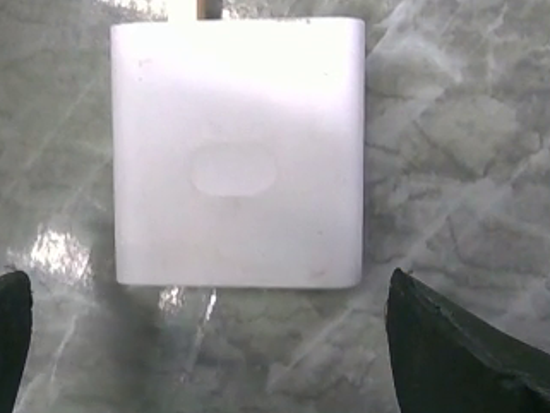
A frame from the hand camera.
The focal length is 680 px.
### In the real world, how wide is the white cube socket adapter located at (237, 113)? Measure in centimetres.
5.2 centimetres

